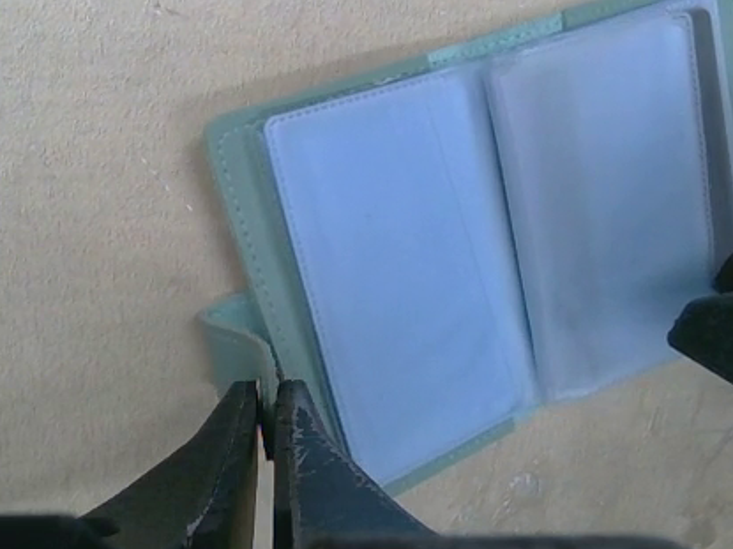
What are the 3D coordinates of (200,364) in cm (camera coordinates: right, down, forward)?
(-4.1, 2.2, 16.6)

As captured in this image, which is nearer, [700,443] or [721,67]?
[721,67]

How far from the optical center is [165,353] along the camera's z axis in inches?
6.39

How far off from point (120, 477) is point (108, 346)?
33mm

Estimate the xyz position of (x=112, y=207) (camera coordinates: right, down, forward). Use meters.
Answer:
(-0.058, -0.015, 0.152)

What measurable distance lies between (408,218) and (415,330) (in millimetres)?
29

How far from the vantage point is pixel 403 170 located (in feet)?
0.569

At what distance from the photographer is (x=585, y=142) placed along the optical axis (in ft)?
0.621

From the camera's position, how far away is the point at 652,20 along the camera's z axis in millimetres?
194

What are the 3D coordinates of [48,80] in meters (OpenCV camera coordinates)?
(-0.069, -0.042, 0.143)

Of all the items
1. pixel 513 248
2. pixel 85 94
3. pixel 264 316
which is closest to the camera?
pixel 85 94

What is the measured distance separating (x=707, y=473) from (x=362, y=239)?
0.150 metres

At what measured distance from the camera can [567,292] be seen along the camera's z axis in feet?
0.637

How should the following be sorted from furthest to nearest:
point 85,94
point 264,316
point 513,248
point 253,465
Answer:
point 513,248, point 264,316, point 85,94, point 253,465

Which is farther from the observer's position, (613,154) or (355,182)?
(613,154)

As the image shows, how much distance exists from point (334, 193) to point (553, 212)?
2.42 inches

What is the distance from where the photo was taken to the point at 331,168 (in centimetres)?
16.6

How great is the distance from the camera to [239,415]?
0.381 feet

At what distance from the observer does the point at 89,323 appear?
0.507ft

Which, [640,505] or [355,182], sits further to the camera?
[640,505]

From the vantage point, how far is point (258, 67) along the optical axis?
16.0 centimetres

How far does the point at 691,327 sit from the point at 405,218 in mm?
71

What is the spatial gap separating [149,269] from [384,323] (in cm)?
6.0
